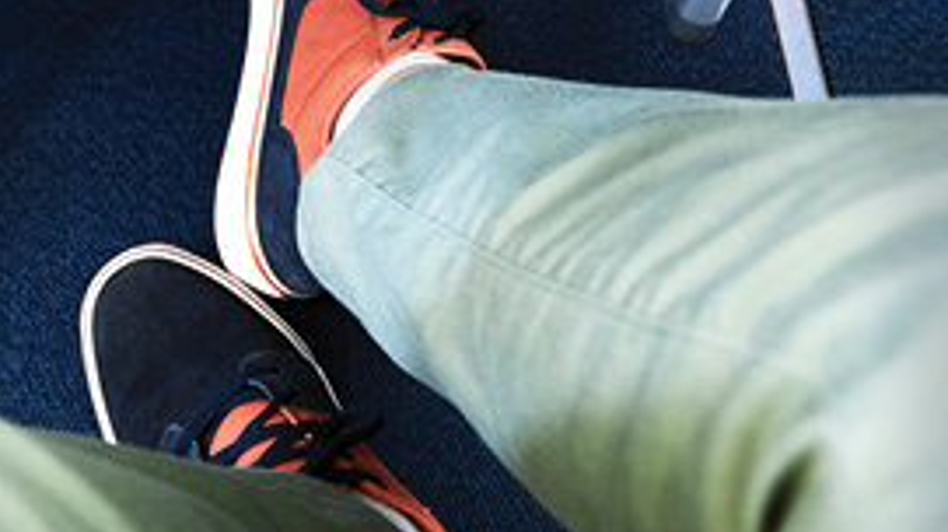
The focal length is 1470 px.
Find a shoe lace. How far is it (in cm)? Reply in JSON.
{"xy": [274, 432], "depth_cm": 66.7}
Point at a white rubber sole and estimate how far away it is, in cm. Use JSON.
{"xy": [264, 43], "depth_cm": 72.8}
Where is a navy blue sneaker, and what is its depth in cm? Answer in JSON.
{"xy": [278, 421], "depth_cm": 67.3}
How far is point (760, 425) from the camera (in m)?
0.376
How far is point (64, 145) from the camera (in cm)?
74.1
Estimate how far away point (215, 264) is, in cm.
74.4
